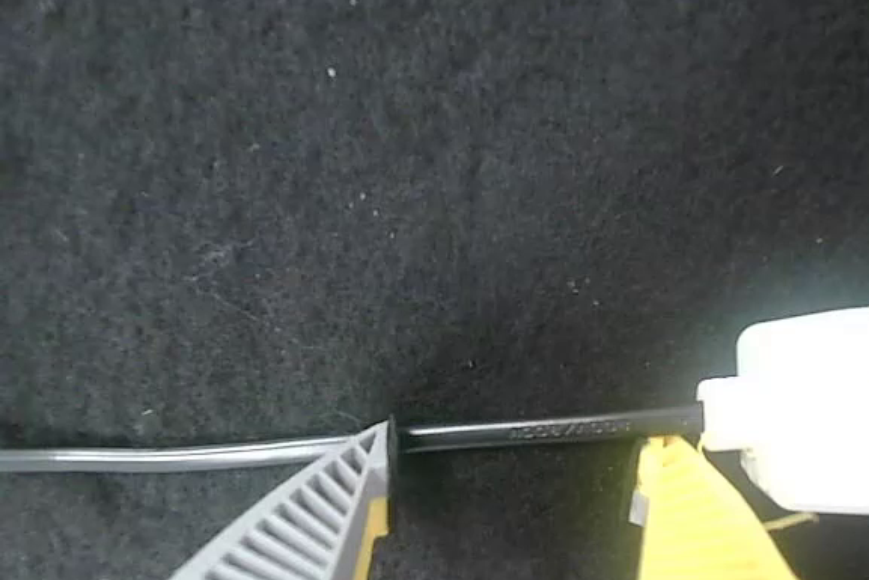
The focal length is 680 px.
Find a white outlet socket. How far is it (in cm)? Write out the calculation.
Position in the image: (853, 409)
Endpoints: (830, 312), (830, 512)
Span in pixels = 512 - 312 = 200 px
True span ~ 3.0 cm
Depth = focal length * true span / span in pixels = 680 * 3.0 / 200 = 10.2 cm
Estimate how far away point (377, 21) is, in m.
0.11
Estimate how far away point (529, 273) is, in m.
0.12
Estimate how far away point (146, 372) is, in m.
0.12
